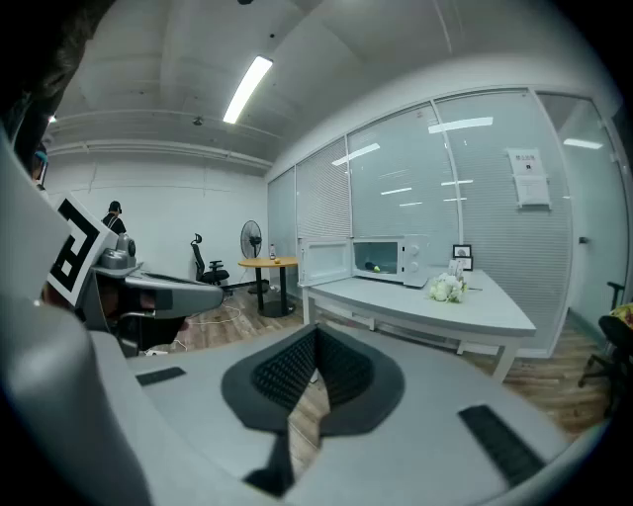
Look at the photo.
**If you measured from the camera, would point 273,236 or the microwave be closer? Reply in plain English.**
The closer one is the microwave.

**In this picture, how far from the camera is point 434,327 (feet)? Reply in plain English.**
Roughly 1.2 feet.

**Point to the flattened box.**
The camera can't see the flattened box from here.

